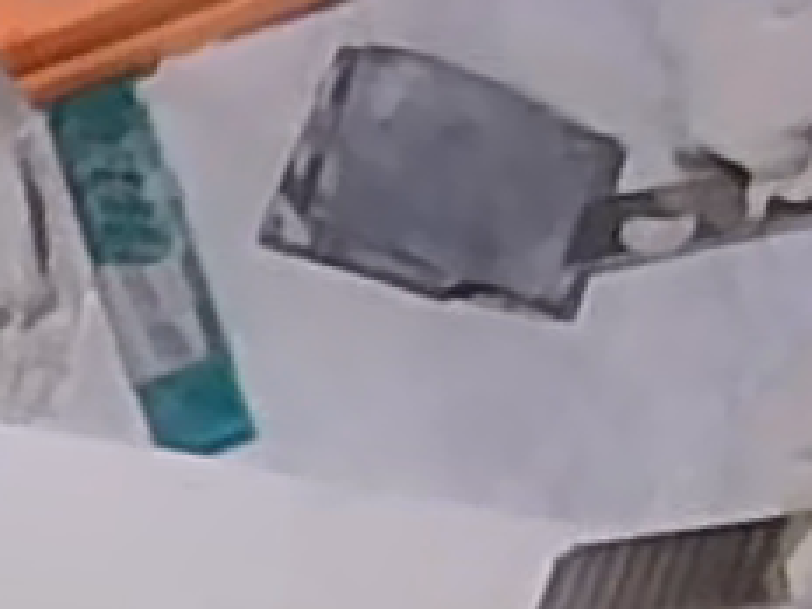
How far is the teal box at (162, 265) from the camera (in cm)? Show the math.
Edges: (88, 88), (207, 454)
Actual size ~ 9.3 cm
Size in the image = sqrt((207 - 88)**2 + (454 - 88)**2) = 385 px
Focal length ~ 2620 px
Distance from the camera = focal length * actual size / size in the image = 2620 * 9.3 / 385 = 63.3 cm
